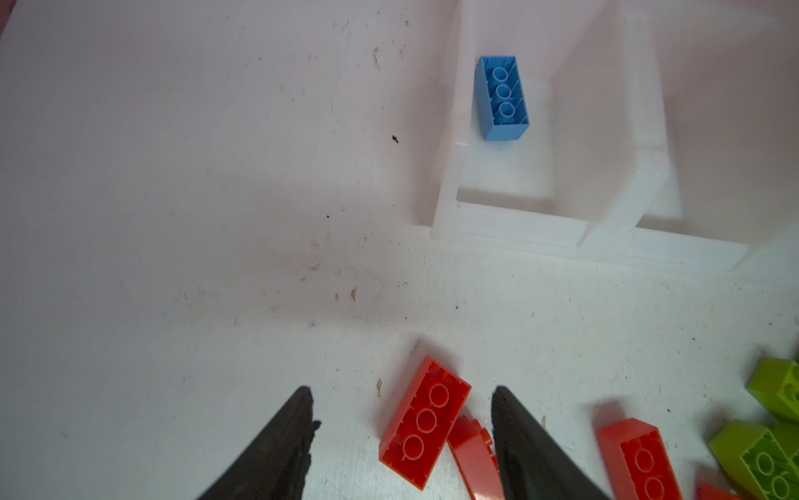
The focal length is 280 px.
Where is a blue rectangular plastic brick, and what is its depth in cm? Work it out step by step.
Location: (497, 84)
Edges: (492, 56), (508, 140)
Apparent size = sqrt((508 - 492)^2 + (140 - 56)^2) = 86 px
Physical size ≈ 6.9 cm
Depth = focal length * physical size / apparent size = 280 * 6.9 / 86 = 22.5 cm
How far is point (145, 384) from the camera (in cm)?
18.6
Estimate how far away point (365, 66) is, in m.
0.255
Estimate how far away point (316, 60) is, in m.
0.252
